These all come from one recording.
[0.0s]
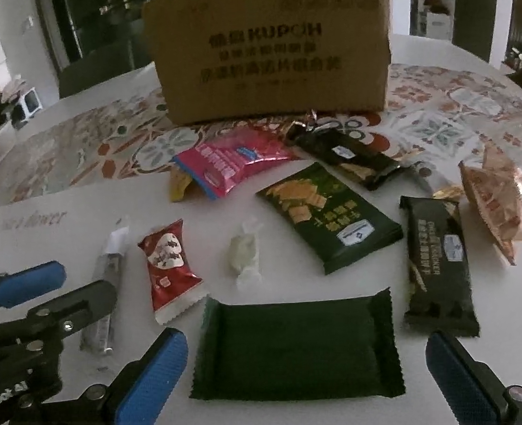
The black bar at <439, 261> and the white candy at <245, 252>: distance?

about 104 millimeters

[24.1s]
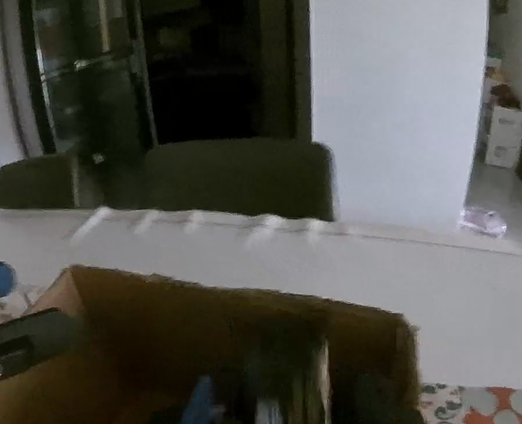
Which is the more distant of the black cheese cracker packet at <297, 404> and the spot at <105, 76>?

the spot at <105, 76>

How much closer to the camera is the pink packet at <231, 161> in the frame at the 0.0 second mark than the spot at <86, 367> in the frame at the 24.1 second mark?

34 millimeters

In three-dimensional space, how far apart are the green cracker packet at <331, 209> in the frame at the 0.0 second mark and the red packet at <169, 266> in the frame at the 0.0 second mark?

about 97 millimeters

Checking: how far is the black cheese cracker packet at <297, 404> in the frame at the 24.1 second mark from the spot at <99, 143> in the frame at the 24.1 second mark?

about 1852 millimeters

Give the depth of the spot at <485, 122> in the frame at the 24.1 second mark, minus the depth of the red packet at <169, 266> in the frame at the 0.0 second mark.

2683 millimeters

